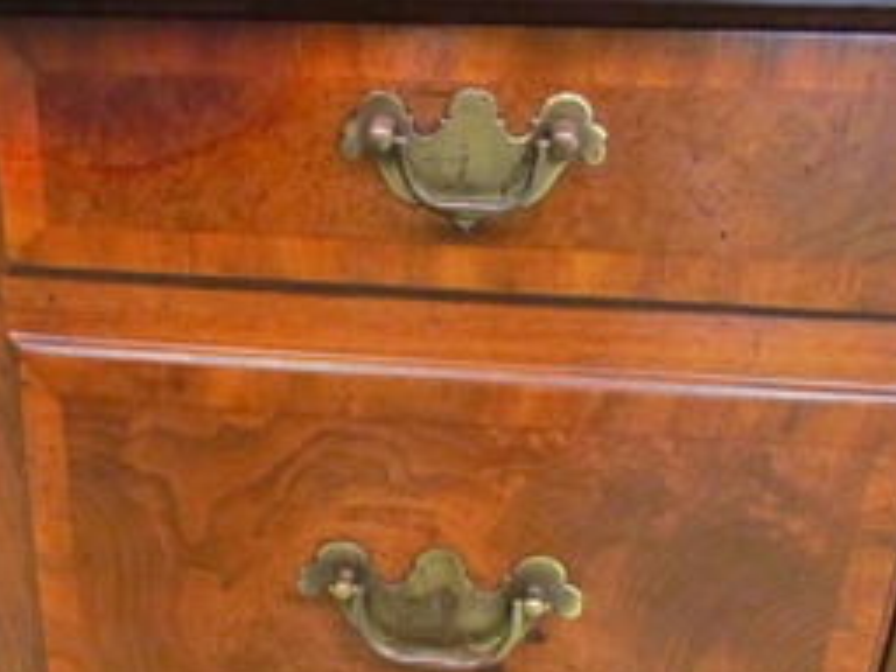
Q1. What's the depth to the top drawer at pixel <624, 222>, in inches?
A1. About 21.6 in

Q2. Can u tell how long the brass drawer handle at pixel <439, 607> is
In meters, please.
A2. About 0.104 m

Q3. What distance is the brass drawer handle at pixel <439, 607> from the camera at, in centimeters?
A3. About 61.7 cm

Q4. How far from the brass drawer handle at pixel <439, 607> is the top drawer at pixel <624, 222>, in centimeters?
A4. About 16.3 cm

